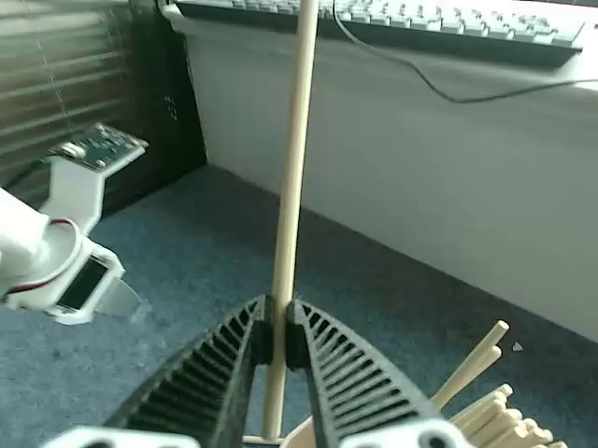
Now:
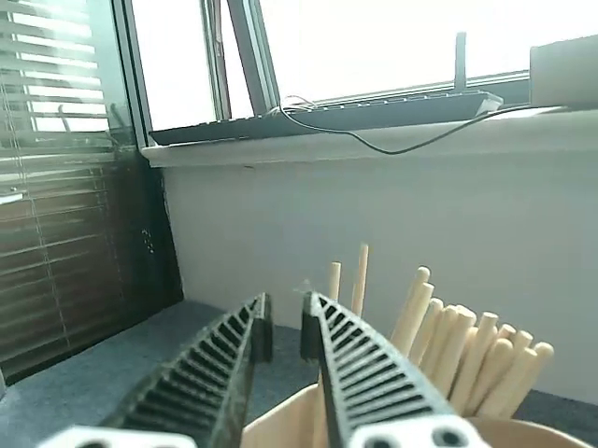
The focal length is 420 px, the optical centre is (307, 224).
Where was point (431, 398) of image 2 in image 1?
on the gripper
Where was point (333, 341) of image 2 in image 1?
on the gripper
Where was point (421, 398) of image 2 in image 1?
on the gripper
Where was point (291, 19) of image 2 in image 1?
out of view
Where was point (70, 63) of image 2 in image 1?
out of view
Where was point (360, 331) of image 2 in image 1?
on the gripper
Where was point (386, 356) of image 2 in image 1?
on the gripper
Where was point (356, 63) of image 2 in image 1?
out of view
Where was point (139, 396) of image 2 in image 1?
on the gripper
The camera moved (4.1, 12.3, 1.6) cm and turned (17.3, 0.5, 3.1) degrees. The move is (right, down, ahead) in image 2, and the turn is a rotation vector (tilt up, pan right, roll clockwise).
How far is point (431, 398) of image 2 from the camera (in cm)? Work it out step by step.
Same point in image 1: it moves with the camera, so can't triangulate
Depth ≈ 8.8 cm
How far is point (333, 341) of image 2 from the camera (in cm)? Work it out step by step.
Same point in image 1: it moves with the camera, so can't triangulate
Depth ≈ 10.9 cm
